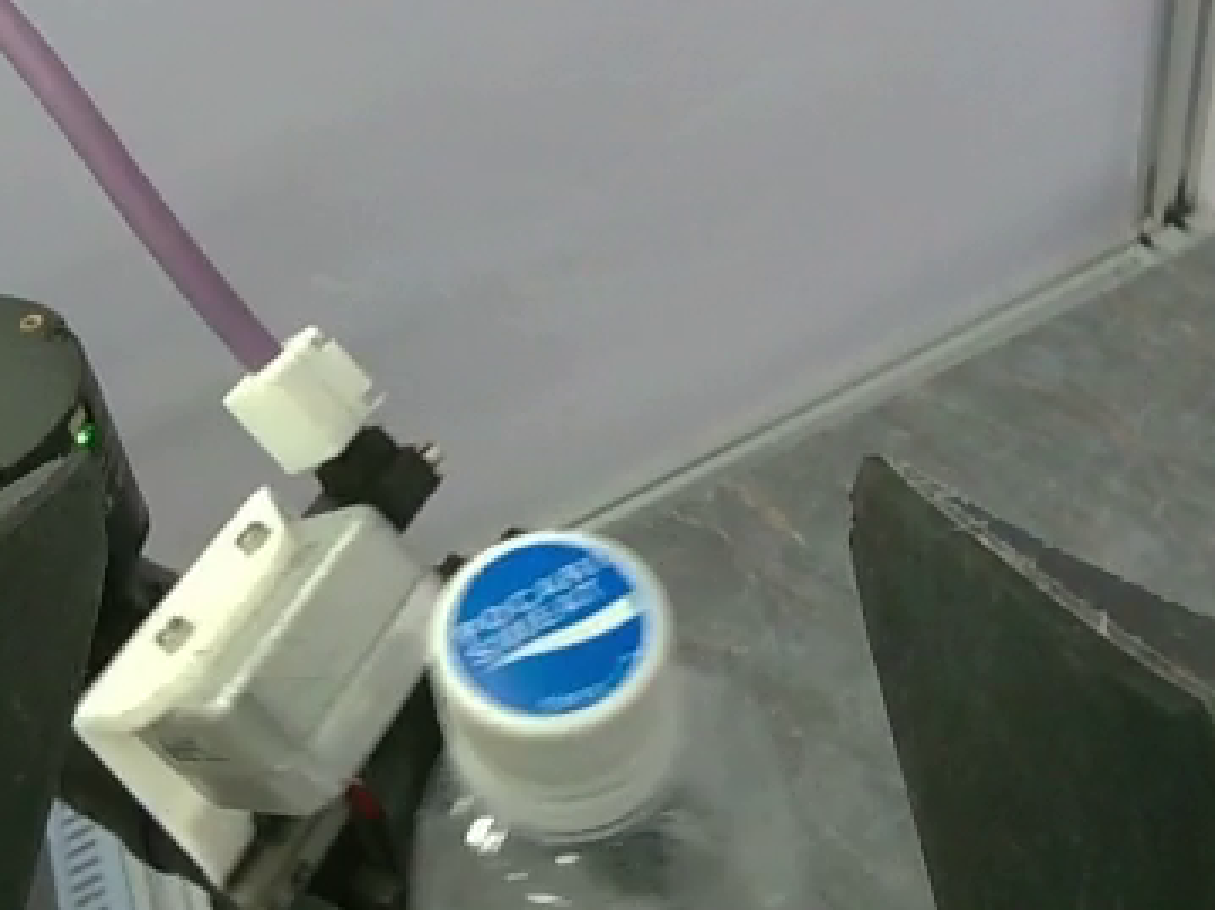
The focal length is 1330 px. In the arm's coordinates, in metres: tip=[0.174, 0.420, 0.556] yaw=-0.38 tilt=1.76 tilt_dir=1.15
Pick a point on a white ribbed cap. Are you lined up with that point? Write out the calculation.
White ribbed cap: at (556, 691)
Where the gripper would land, going straight down: (519, 615)
Error right in the picture ≈ 0.004 m
Error up in the picture ≈ -0.010 m
Picture right, in the arm's axes = (cos(yaw), sin(yaw)) = (cos(-0.38), sin(-0.38)) = (0.929, -0.371)
Picture up, in the arm's axes = (-sin(yaw), cos(yaw)) = (0.371, 0.929)
Move = error right × picture right + error up × picture up = 0.004 × (0.929, -0.371) + (-0.010) × (0.371, 0.929) = (0.000, -0.011) m
New position = tip + move = (0.174, 0.420) + (0.000, -0.011) = (0.174, 0.409) m
Distance to move = √(0.000² + (-0.011)²) = 0.011 m
Lined up (within 0.02 m)? 0.011 < 0.02, so yes
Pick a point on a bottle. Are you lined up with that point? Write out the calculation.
Bottle: at (610, 898)
Where the gripper would land, going straight down: (519, 615)
Error right in the picture ≈ 0.003 m
Error up in the picture ≈ -0.015 m
Picture right, in the arm's axes = (cos(yaw), sin(yaw)) = (cos(-0.38), sin(-0.38)) = (0.929, -0.371)
Picture up, in the arm's axes = (-sin(yaw), cos(yaw)) = (0.371, 0.929)
Move = error right × picture right + error up × picture up = 0.003 × (0.929, -0.371) + (-0.015) × (0.371, 0.929) = (-0.003, -0.015) m
New position = tip + move = (0.174, 0.420) + (-0.003, -0.015) = (0.171, 0.405) m
Distance to move = √((-0.003)² + (-0.015)²) = 0.015 m
Lined up (within 0.02 m)? 0.015 < 0.02, so yes
